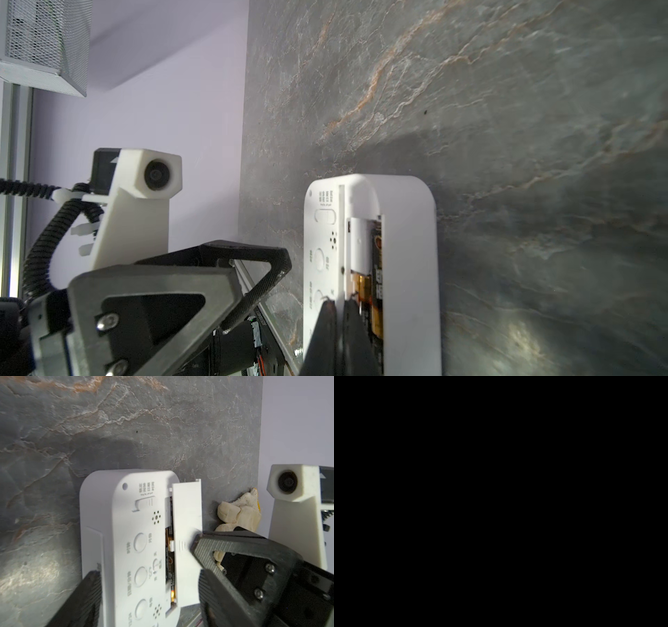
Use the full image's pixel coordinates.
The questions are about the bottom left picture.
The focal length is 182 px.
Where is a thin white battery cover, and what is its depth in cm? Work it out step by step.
Position in the image: (187, 514)
Endpoints: (186, 482), (190, 605)
Span in the image = sqrt((190 - 186)^2 + (605 - 482)^2) = 123 px
Physical span: about 8.8 cm
Distance from the camera = focal length * physical span / span in the image = 182 * 8.8 / 123 = 13.0 cm
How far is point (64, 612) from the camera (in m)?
0.07
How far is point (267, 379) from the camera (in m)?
0.60
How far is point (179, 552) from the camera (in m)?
0.13
